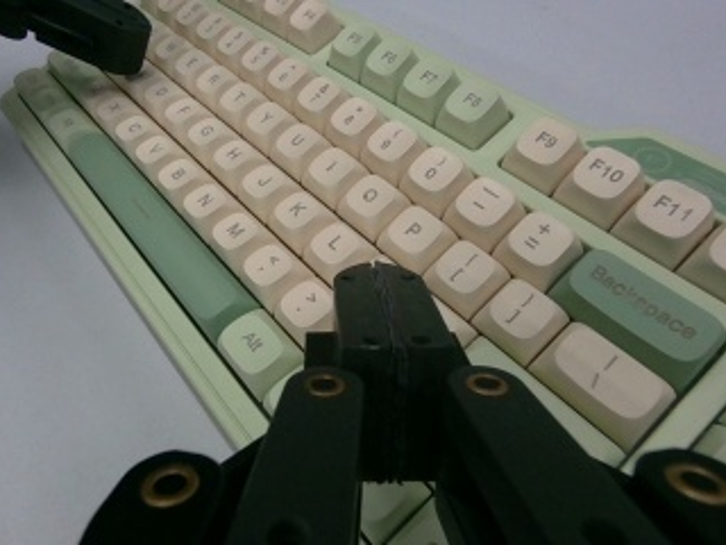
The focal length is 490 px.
(1) Estimate the camera's range to the Backspace key at <638, 303>. In meters, please.
Solution: 0.122
(2) What's the depth to the point at <463, 216>? In meters, please.
Solution: 0.143
(3) How far are the Backspace key at <638, 303> and the point at <463, 216> from each other? In meters, please.
Solution: 0.049
(4) How far is the point at <497, 382> from me, looking through this camera? In meters, please.
Solution: 0.072
(5) Find the depth of the point at <466, 446>. In meters, please.
Solution: 0.063
(6) From the camera's point of view, which is nearer: the point at <439, 364> or the point at <100, 314>?
Solution: point at <439, 364>
(7) Does the point at <44, 53> sit beyond the 0.12 metres mark from the camera? Yes or no?
Solution: yes
